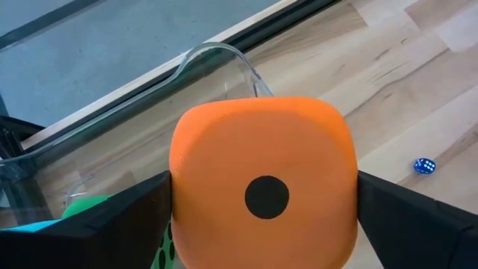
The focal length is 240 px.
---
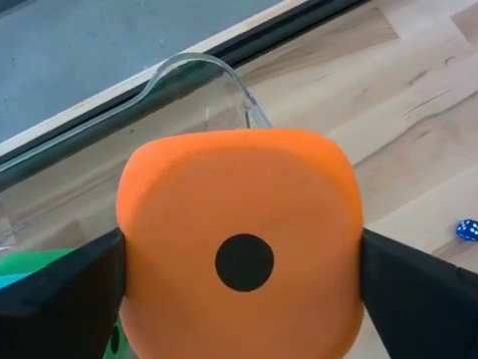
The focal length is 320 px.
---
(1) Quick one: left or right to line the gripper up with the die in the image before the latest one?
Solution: right
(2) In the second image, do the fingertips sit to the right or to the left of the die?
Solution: left
